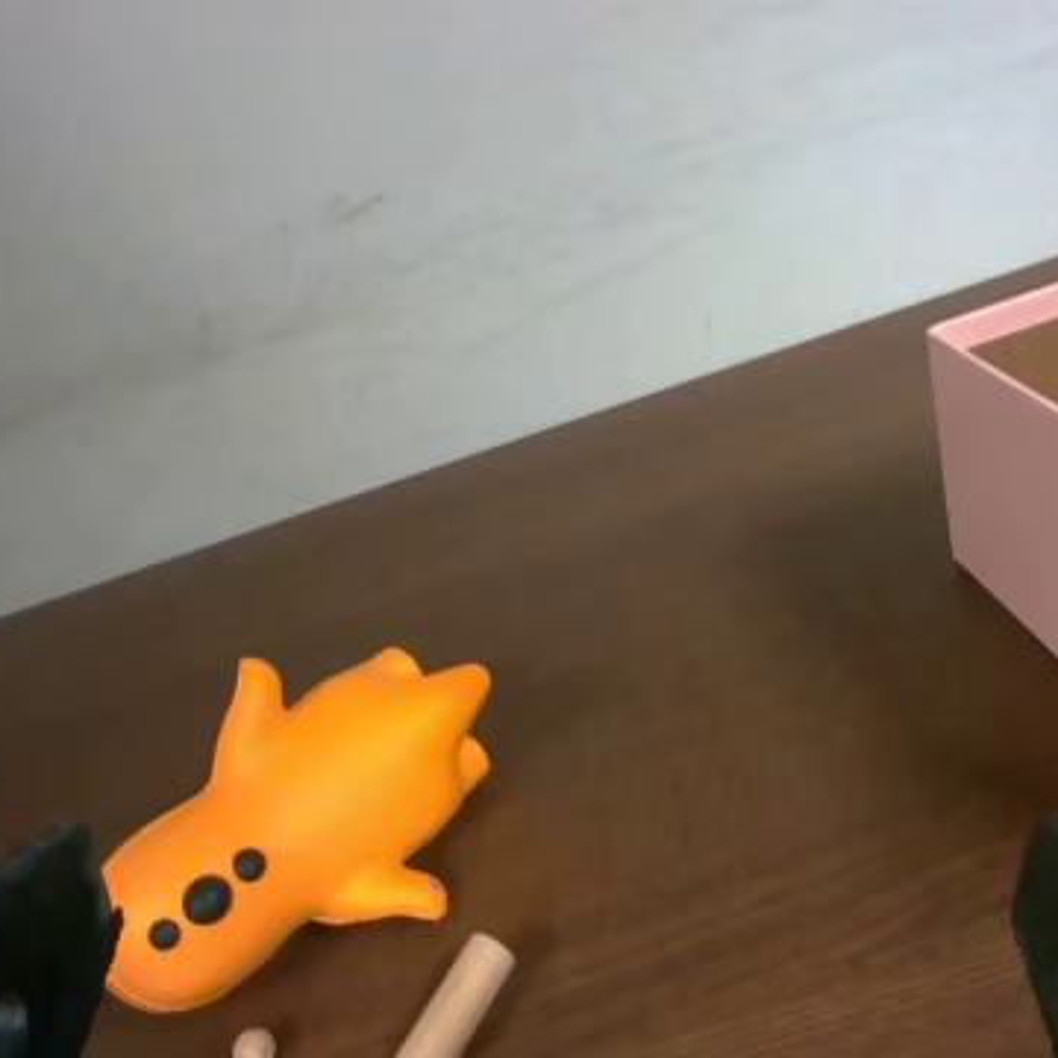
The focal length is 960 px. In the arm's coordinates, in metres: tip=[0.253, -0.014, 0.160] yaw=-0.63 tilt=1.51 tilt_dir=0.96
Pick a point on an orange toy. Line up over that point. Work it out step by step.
Orange toy: at (345, 774)
Going straight down, the gripper lands: below the picture
Gap right in the picture ≈ -0.113 m
Gap up in the picture ≈ 0.163 m
Picture right, in the arm's axes = (cos(yaw), sin(yaw)) = (cos(-0.63), sin(-0.63)) = (0.808, -0.589)
Picture up, in the arm's axes = (-sin(yaw), cos(yaw)) = (0.589, 0.808)
Move = gap right · picture right + gap up · picture up = -0.113 · (0.808, -0.589) + 0.163 · (0.589, 0.808) = (0.005, 0.198) m
New position = tip + move = (0.253, -0.014) + (0.005, 0.198) = (0.258, 0.184) m
Distance to move = √(0.005² + 0.198²) = 0.198 m
Lined up before moving (within 0.02 m)? 0.198 ≥ 0.02, so no
